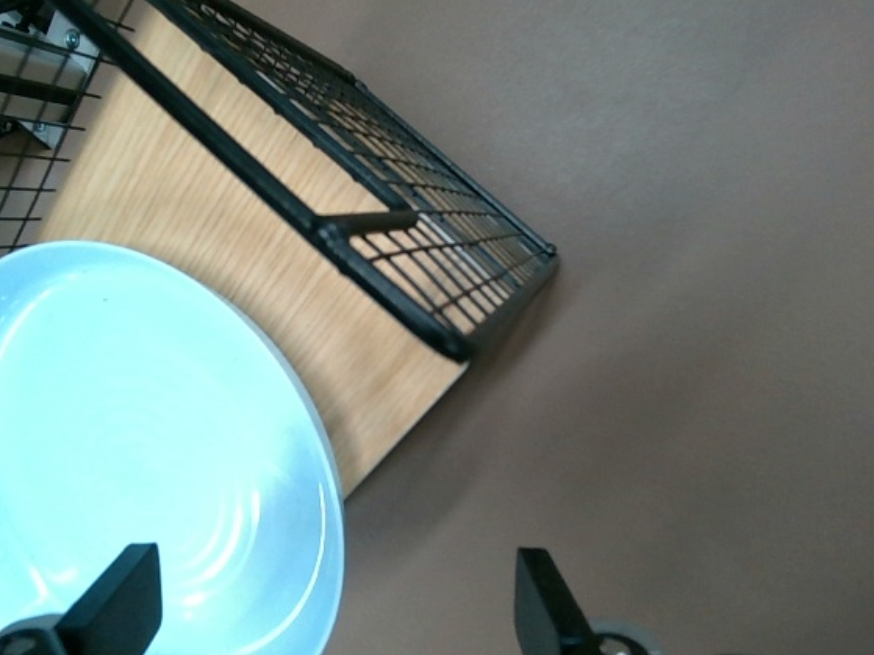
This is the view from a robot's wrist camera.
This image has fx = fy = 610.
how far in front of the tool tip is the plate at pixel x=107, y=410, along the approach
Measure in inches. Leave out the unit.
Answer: 2.8
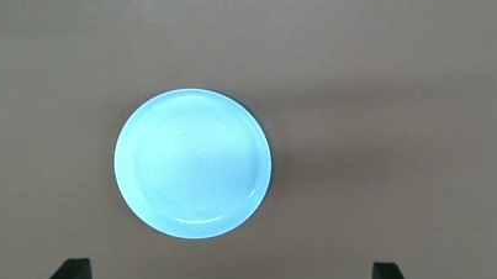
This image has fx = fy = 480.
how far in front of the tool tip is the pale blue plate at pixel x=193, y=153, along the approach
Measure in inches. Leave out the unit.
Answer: 16.2
